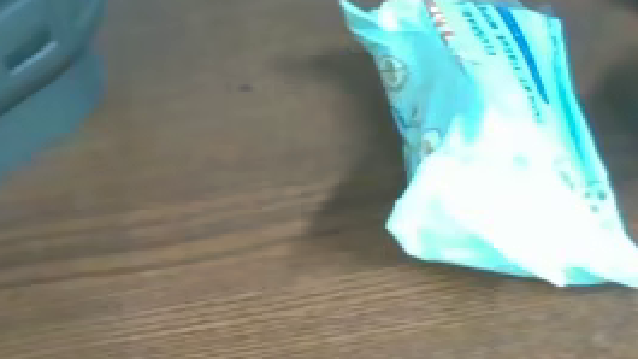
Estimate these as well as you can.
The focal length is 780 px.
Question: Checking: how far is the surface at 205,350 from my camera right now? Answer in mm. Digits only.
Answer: 236

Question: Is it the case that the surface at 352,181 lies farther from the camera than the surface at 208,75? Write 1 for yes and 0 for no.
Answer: 0

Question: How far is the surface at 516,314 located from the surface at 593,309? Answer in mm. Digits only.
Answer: 21

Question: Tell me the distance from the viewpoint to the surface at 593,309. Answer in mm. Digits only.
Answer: 240

